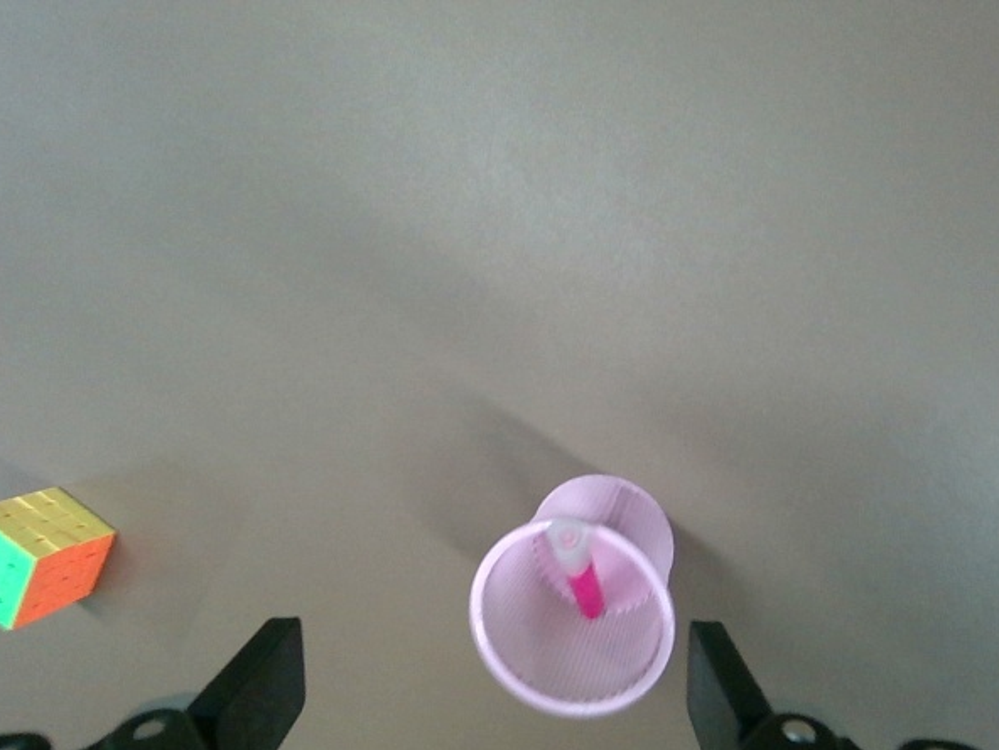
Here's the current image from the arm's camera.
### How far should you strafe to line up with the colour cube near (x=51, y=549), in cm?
Left: 30.2 cm

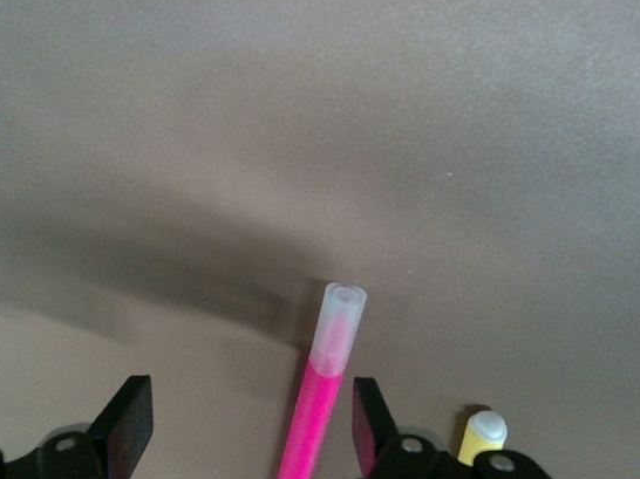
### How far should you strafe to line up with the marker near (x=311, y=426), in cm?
Right: 2.3 cm

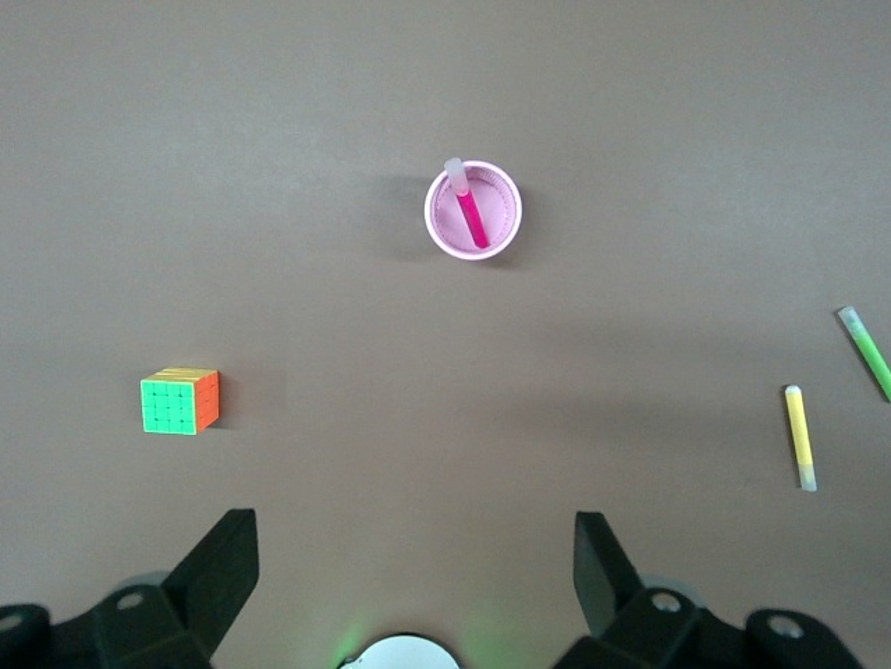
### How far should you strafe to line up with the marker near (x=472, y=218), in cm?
Right: 3.2 cm

